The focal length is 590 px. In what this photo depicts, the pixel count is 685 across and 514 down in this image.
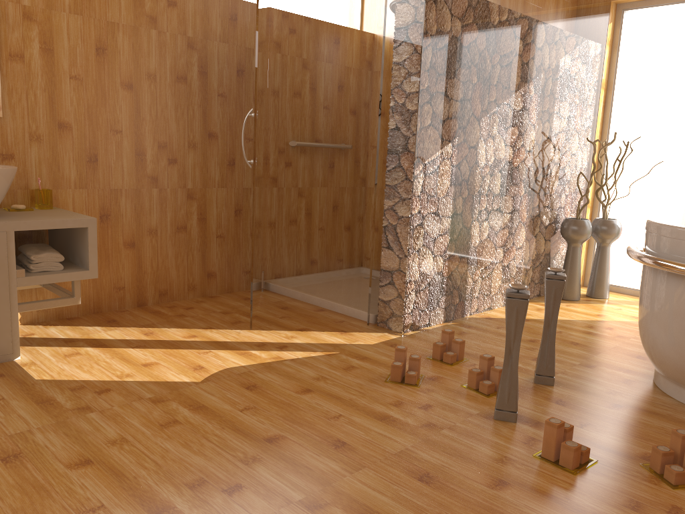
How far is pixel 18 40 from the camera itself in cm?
269

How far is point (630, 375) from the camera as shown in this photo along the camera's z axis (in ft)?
8.51

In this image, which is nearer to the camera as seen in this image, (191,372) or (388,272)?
(191,372)

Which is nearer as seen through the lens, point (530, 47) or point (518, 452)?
point (518, 452)

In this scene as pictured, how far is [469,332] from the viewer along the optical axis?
3110 mm

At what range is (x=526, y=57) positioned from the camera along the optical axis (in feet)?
11.1

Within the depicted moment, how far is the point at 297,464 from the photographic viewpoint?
172cm

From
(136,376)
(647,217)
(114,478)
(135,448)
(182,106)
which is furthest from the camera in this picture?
(647,217)

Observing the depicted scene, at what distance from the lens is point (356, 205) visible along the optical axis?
4400 millimetres

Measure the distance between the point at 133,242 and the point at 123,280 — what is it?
210 millimetres

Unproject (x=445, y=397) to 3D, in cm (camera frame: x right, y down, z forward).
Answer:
(39, 53, 225)

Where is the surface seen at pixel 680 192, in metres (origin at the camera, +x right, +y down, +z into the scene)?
(2.26, -0.43, 3.97)

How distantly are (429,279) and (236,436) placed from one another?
4.90 feet

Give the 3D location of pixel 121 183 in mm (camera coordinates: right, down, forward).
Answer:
(-1167, -387, 3130)

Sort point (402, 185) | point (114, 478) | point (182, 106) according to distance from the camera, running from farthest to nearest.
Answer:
point (182, 106)
point (402, 185)
point (114, 478)

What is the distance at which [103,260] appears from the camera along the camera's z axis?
10.3ft

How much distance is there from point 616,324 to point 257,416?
2.34 metres

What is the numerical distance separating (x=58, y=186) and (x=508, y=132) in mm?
2417

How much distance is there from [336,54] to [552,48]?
54.7 inches

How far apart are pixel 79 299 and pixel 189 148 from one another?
1151mm

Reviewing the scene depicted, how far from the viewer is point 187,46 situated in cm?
327

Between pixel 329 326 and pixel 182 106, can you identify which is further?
pixel 182 106

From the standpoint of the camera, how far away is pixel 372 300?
312 centimetres
